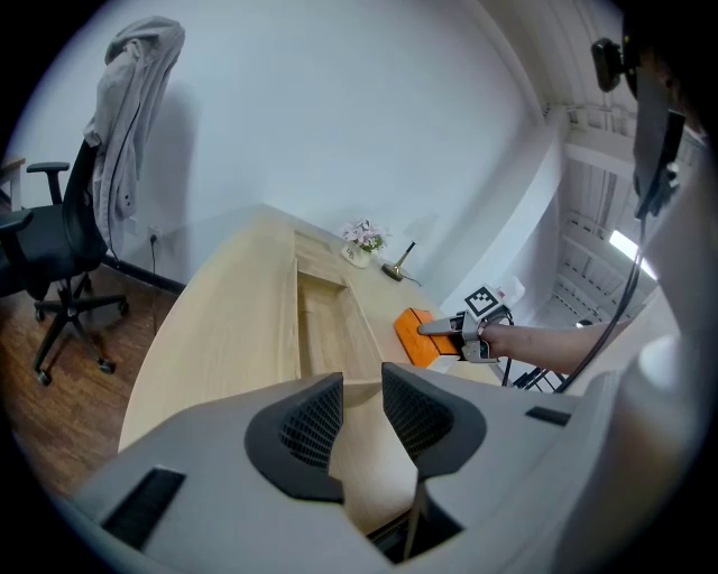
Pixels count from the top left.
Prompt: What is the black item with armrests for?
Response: It is a chair, normally used for sitting at a desk.

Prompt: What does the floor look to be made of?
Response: Brown wood or wood-look planks

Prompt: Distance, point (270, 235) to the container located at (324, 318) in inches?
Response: 13.9 inches

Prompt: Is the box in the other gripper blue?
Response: No, the box in the other gripper is orange.

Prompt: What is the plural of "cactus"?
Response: The plural of "cactus" is "cacti" or "cactuses".

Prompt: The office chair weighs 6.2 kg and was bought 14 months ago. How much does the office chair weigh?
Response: 6.2 kg

